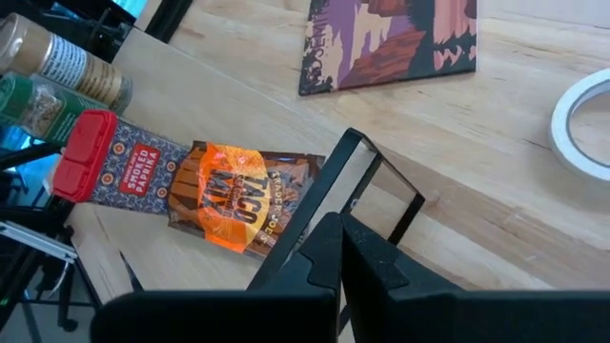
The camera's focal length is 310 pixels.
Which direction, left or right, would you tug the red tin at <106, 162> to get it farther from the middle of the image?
left

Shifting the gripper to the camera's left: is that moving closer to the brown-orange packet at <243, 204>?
yes

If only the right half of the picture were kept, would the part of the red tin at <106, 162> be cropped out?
yes

